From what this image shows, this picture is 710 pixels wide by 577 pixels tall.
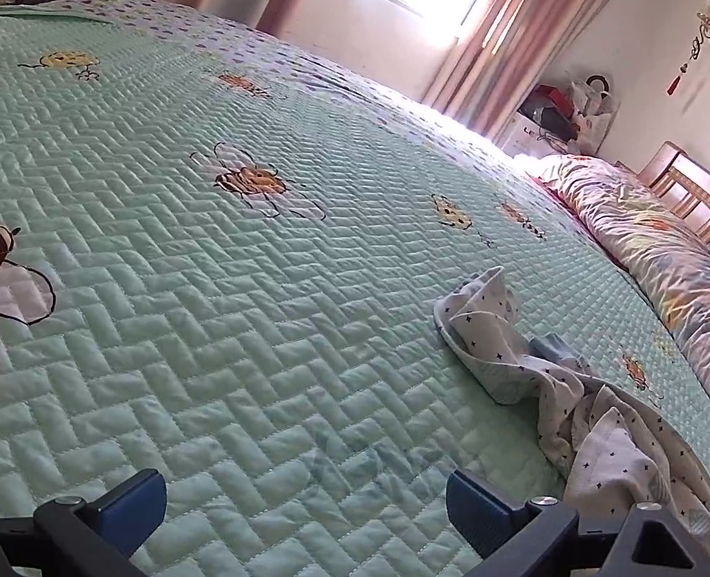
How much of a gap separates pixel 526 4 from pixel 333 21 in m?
1.052

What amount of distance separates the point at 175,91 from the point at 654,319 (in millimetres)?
1102

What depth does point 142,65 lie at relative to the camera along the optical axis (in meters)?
0.622

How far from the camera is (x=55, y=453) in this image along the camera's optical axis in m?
0.156

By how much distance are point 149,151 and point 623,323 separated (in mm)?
791

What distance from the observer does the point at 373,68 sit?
8.046 ft

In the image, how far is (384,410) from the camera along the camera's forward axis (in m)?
0.279

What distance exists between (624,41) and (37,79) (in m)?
3.027

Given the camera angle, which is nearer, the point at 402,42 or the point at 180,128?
the point at 180,128

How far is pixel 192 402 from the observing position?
0.216 meters

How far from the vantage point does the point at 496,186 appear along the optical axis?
1074 millimetres

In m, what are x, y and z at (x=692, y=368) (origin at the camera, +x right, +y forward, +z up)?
(0.784, 0.899, -0.148)

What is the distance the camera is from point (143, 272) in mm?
270

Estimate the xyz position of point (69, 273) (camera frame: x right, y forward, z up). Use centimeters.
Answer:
(-15.8, 23.6, 1.3)

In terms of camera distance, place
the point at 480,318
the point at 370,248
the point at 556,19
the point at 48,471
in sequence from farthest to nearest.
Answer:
the point at 556,19 → the point at 370,248 → the point at 480,318 → the point at 48,471

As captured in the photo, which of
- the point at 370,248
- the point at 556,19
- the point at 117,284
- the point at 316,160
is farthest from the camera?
the point at 556,19

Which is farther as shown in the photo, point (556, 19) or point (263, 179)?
point (556, 19)

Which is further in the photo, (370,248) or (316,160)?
(316,160)

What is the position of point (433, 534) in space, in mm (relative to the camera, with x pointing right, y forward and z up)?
(43, 224, -125)

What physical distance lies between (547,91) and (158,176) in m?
2.568

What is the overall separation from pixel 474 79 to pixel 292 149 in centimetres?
220.5

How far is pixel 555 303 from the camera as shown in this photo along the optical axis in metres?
0.627

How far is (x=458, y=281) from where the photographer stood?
1.630ft
